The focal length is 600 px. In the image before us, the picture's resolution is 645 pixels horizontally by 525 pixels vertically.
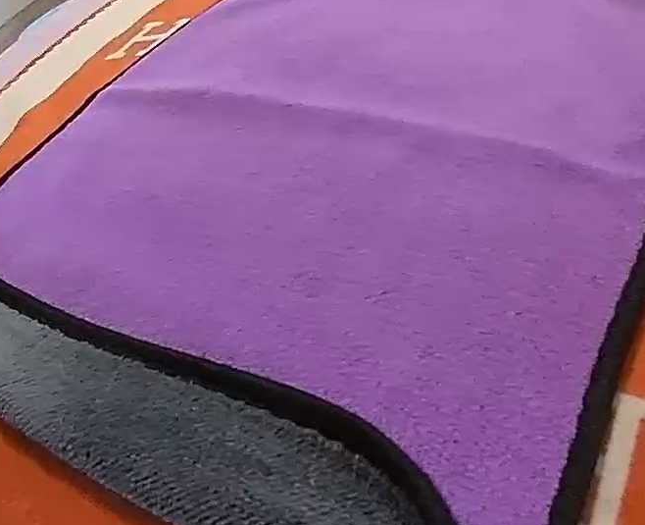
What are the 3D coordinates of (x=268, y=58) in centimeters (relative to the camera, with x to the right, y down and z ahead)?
(-3.2, -10.6, 29.9)

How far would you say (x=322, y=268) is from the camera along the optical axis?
192 mm

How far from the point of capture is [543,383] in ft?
0.485

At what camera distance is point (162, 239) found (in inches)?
8.63

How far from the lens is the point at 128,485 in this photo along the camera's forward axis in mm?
155

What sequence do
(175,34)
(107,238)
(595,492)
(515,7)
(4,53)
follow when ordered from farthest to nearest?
(4,53)
(175,34)
(515,7)
(107,238)
(595,492)

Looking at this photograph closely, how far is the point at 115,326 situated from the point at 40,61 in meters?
0.320

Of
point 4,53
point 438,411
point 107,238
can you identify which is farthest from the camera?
point 4,53

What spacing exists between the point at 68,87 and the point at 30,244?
0.159 m

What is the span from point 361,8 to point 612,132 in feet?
0.556

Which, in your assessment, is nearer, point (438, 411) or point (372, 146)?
point (438, 411)

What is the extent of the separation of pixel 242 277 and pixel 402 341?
6.0 cm

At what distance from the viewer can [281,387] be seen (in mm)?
156

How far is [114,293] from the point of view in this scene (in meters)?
0.206

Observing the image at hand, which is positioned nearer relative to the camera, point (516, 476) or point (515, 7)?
point (516, 476)

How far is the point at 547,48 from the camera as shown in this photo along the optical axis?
26.2 cm

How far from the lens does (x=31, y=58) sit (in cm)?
42.5

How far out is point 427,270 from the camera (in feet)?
0.597

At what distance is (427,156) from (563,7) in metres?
0.153

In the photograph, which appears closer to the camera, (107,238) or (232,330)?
(232,330)

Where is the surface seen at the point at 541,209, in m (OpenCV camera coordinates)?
(0.071, -0.019, 0.190)

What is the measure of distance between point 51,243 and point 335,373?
0.480ft

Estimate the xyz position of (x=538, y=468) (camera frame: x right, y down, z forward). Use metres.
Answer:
(0.052, 0.049, 0.132)
